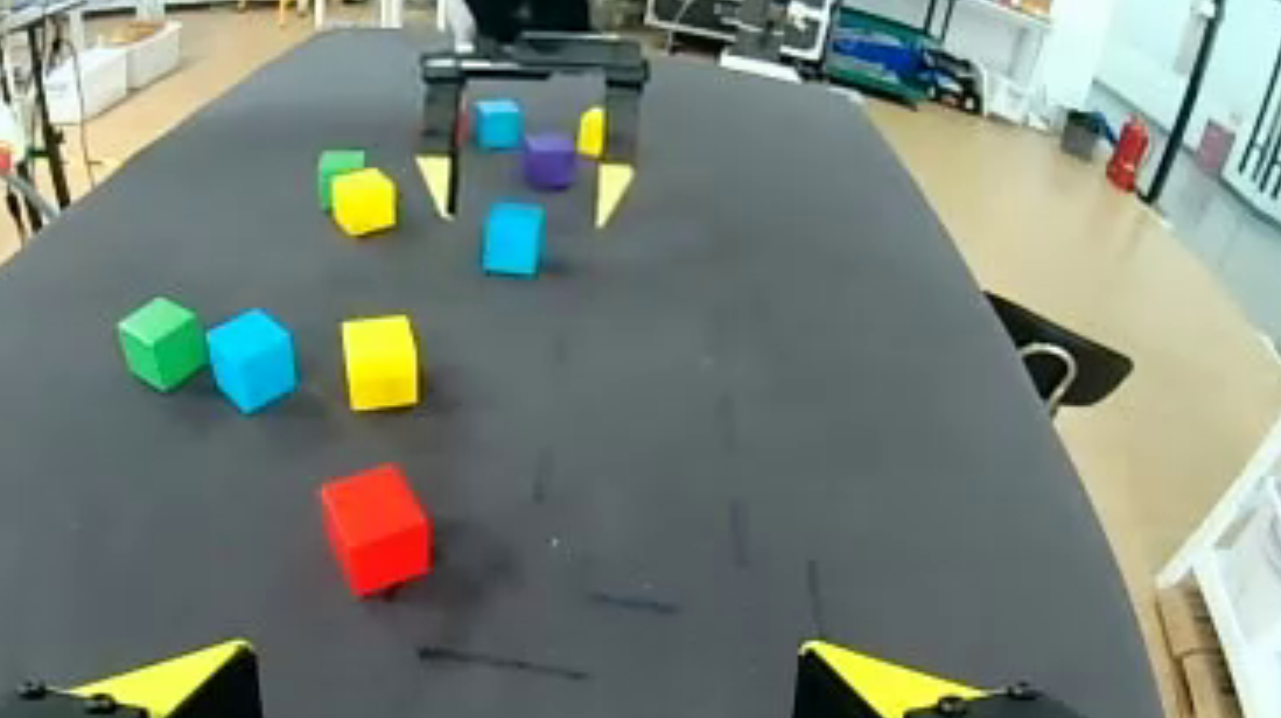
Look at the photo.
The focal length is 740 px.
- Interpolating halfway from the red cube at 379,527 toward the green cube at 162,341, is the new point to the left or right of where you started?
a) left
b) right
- a
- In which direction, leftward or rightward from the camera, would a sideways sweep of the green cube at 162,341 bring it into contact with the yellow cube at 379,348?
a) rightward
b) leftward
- a
